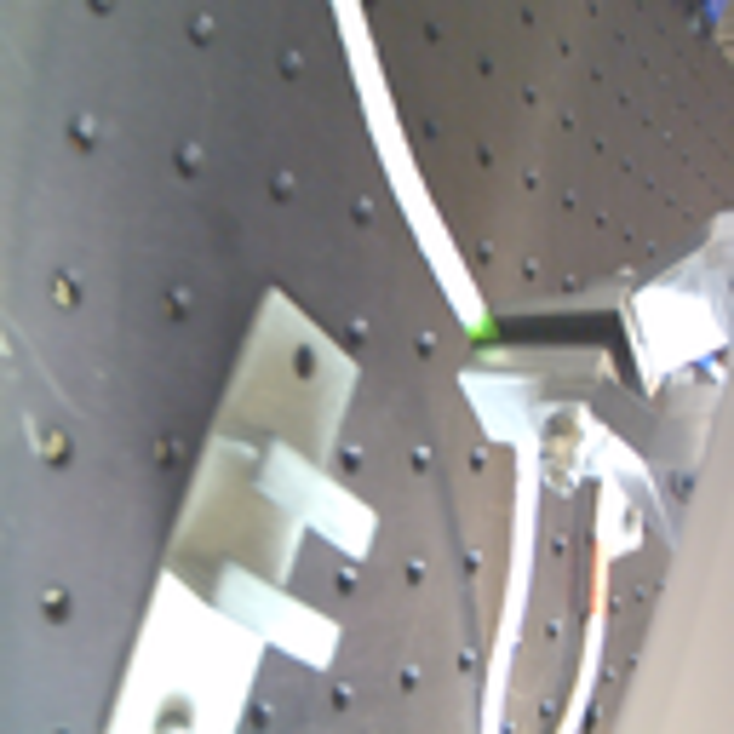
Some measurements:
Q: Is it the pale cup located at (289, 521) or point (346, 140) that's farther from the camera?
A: I don't see any pale cup in this image.
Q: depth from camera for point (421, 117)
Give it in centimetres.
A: 17.9 centimeters
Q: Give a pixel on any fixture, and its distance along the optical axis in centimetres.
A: (272, 490), 11.7 centimeters
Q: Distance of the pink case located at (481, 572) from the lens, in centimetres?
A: I'd need a view that shows the pink case, and this one doesn't.
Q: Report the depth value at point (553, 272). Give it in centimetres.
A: 22.0 centimeters
